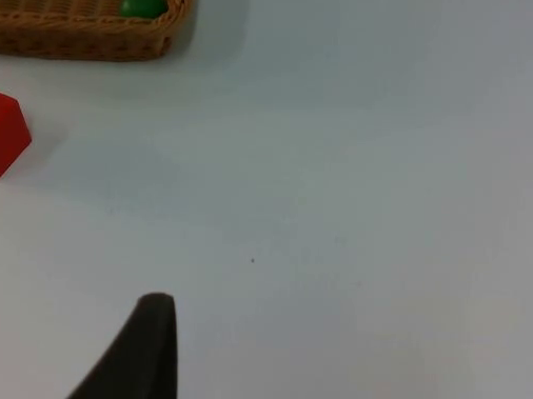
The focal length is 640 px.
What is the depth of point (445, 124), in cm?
53.2
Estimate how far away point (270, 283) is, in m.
0.441
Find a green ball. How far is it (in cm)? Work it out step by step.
Position in the image: (143, 1)
Edges: (122, 2), (166, 2)
Size in pixels = 166 - 122 = 44 px
Physical size ~ 3.9 cm
Depth = focal length * physical size / size in pixels = 640 * 3.9 / 44 = 56.7 cm
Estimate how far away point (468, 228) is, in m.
0.466
